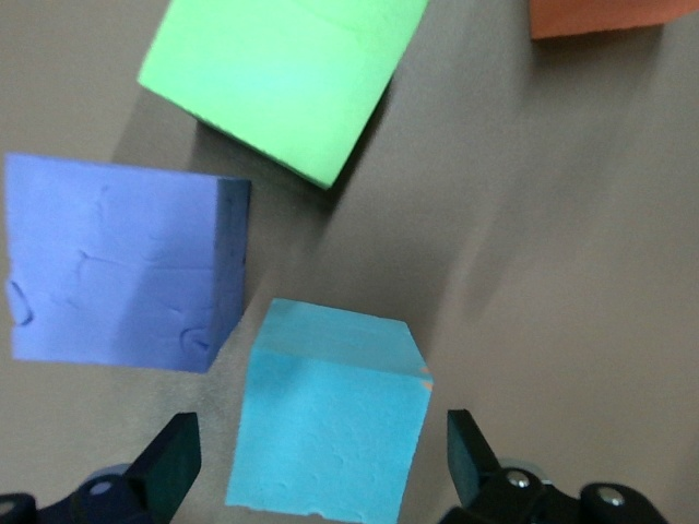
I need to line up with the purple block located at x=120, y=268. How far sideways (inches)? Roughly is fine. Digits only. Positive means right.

-2

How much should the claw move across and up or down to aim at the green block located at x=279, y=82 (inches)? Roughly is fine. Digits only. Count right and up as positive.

+0, +5

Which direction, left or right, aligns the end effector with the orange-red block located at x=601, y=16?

right

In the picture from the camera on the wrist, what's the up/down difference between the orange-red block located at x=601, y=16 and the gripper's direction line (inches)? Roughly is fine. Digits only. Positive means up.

+6

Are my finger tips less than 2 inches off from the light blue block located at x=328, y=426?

Yep

